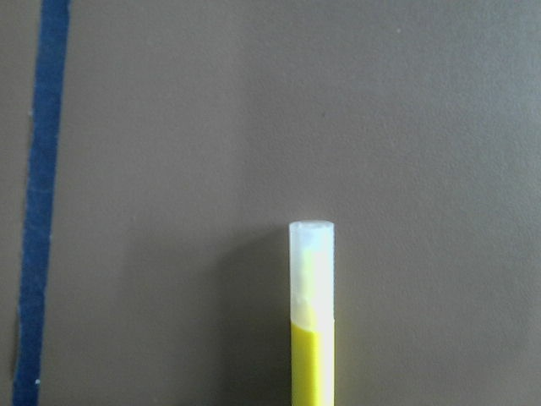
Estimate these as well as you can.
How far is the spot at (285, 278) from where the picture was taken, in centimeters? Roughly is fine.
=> 15 centimeters
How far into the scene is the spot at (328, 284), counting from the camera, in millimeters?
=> 138 millimeters
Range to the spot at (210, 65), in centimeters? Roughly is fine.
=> 14 centimeters
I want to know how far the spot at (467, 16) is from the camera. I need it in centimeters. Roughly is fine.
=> 13 centimeters
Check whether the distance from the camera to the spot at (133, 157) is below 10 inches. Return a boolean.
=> true
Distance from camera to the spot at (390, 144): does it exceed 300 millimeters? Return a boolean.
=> false
